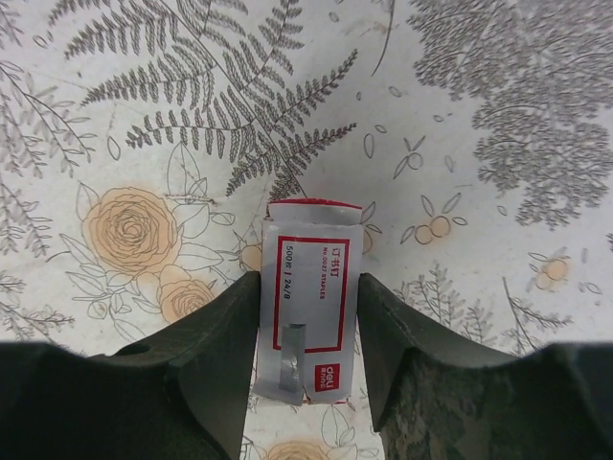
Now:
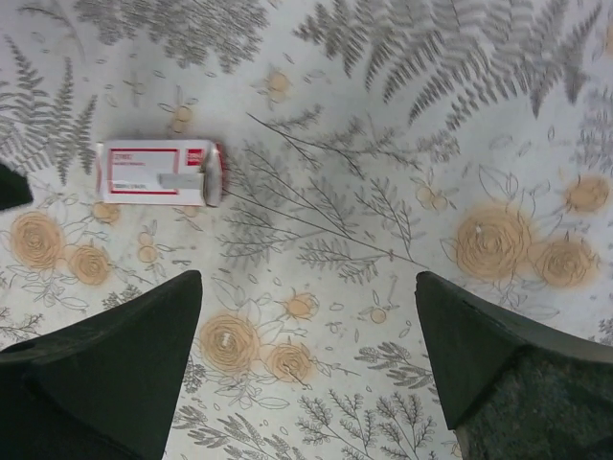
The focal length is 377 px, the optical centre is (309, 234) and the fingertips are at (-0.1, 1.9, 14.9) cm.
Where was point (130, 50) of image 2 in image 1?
[439, 109]
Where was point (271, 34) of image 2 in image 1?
[591, 220]
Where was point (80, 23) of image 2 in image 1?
[406, 25]
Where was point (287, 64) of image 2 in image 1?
[578, 260]
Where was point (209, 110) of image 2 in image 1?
[468, 244]
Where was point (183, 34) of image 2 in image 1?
[509, 143]
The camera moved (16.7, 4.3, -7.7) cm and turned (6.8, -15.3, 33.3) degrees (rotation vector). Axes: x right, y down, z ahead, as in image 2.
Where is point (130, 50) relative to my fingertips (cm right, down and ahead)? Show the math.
Same point in image 1: (439, 109)
Lens distortion: small
With the camera's turn undone = (439, 109) rotated by (-6.8, 15.3, -33.3) degrees = (462, 62)
Shift in x = 462 - 130 = 332 px
Pixels from centre = 462 - 309 = 153 px
Depth = (focal length · move right - pixels from centre · move ahead) / shift = (377 · 16.7 - 153 · (-7.7)) / 332 = (6295.9 - (-1178.1)) / 332 = 7474 / 332 = 22.5 cm
Right of the camera ≈ -10.9 cm
Down from the camera ≈ -11.2 cm
From the fingertips = (right, down, depth) - fingertips = (-10.9, -11.2, 22.5) - (-0.1, 1.9, 14.9) = (-10.8, -13.1, 7.6) cm
Would the fingertips close on that exact spot? no
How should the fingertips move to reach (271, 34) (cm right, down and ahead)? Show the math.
Same point in image 1: (591, 220)
Lens distortion: small
With the camera's turn undone = (591, 220) rotated by (-6.8, 15.3, -33.3) degrees = (713, 41)
Shift in x = 713 - 271 = 442 px
Pixels from centre = 713 - 309 = 404 px
Depth = (focal length · move right - pixels from centre · move ahead) / shift = (377 · 16.7 - 404 · (-7.7)) / 442 = (6295.9 - (-3110.8)) / 442 = 9406.7 / 442 = 21.3 cm
Right of the camera = (x - centre x) · depth / focal length = (271 - 309) · 21.3 / 377 = -2.1 cm
Down from the camera = (y - centre y) · depth / focal length = (34 - 234) · 21.3 / 377 = -11.3 cm
From the fingertips = (right, down, depth) - fingertips = (-2.1, -11.3, 21.3) - (-0.1, 1.9, 14.9) = (-2.0, -13.2, 6.4) cm
Would the fingertips close on that exact spot? no
